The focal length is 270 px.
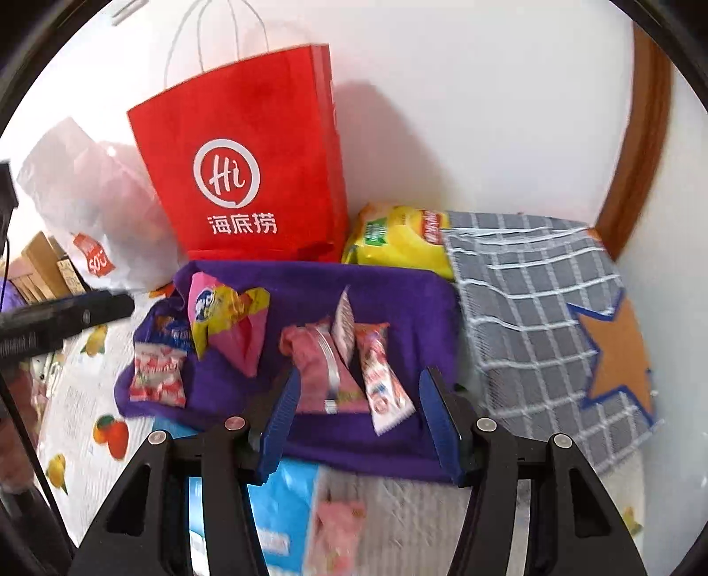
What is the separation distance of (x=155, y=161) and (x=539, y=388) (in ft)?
1.543

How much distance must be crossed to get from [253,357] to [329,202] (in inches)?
6.89

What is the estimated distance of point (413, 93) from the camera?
0.865 feet

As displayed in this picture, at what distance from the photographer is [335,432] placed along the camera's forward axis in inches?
8.60

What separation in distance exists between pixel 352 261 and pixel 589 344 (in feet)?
1.009

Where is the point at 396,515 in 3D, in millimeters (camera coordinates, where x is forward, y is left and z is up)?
(173, -31, -176)

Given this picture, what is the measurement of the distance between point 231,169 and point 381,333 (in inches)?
8.97

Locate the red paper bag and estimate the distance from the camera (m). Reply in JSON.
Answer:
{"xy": [248, 177], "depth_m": 0.242}

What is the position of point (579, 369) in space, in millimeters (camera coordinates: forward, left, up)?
(218, -238, -74)

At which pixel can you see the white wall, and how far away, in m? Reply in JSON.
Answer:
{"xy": [465, 133], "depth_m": 0.295}

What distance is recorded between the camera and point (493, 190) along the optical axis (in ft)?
1.156

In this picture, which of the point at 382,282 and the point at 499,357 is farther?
the point at 382,282

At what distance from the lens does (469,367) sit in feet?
0.852

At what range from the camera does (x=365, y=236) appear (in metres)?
0.325

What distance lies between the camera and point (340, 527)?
143 millimetres

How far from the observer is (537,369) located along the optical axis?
0.219 meters

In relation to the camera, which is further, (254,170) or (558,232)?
(558,232)

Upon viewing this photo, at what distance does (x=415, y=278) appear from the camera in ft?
0.978

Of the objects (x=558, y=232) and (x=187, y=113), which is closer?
(x=187, y=113)
